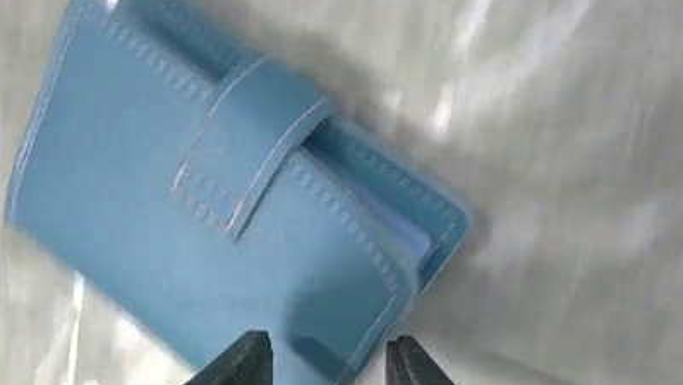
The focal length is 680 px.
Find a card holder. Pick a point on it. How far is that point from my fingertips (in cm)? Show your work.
Where the fingertips would meet: pixel (340, 341), depth ≈ 14.9 cm
Card holder: pixel (191, 174), depth ≈ 14.9 cm
Forward = object depth − fingertip depth = 14.9 − 14.9 = 0.0 cm
Right of the fingertips ≈ -3.3 cm
Down from the fingertips ≈ -3.7 cm
Straight-line distance = √(forward² + right² + down²) = √(0.0² + (-3.3)² + (-3.7)²) = 5.0 cm
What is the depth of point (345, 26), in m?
0.155
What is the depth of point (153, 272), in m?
0.160
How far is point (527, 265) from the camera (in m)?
0.155
